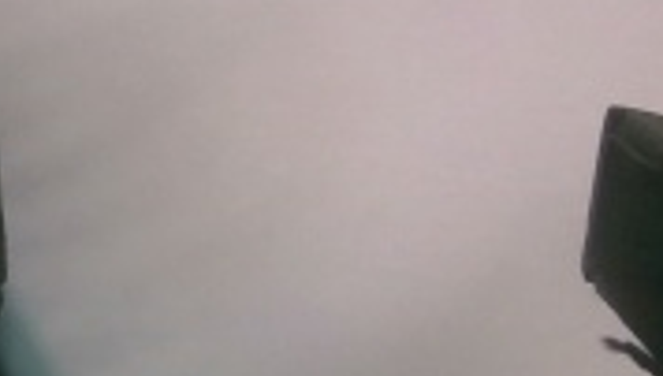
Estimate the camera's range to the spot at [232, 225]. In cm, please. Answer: About 20.3cm.
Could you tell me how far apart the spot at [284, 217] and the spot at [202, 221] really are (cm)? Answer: Estimated: 2.1cm.
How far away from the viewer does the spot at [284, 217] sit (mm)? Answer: 208mm or so.
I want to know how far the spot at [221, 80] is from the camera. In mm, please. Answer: The depth is 210mm.
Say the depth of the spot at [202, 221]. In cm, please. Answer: Depth: 20.1cm.
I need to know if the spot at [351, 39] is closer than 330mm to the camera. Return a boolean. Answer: true
